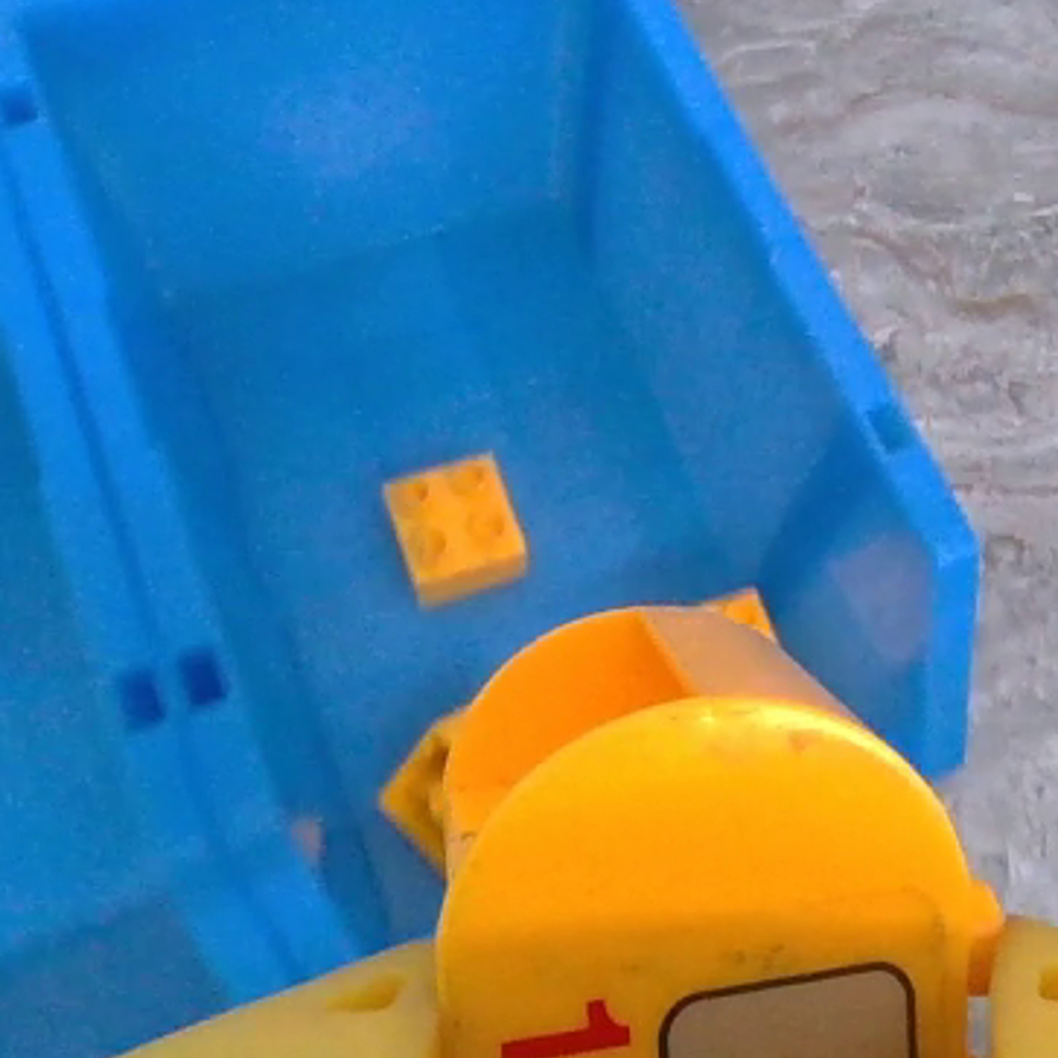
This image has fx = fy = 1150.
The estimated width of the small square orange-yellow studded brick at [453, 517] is 3.2 centimetres.
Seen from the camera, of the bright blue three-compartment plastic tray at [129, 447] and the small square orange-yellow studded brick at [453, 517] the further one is the small square orange-yellow studded brick.
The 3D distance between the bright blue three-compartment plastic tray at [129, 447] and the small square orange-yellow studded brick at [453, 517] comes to 11.0 centimetres.
